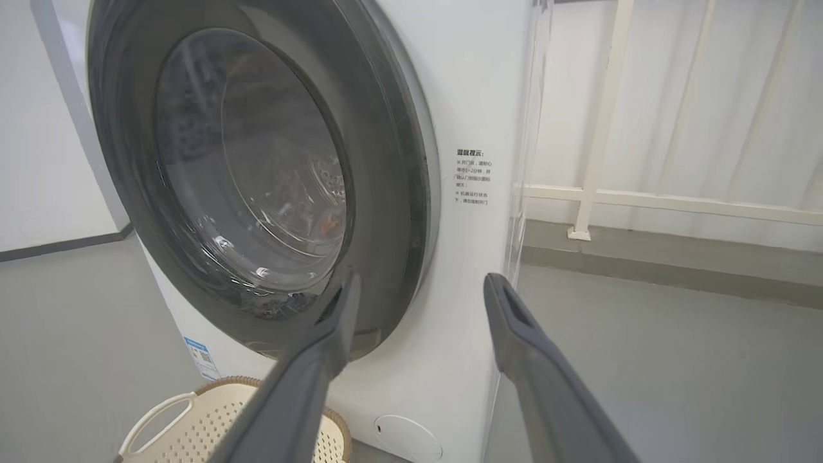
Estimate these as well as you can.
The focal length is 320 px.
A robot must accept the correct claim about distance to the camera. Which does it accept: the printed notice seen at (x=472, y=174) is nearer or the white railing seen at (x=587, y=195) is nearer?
the printed notice is nearer
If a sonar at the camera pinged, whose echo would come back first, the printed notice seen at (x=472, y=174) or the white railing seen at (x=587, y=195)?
the printed notice
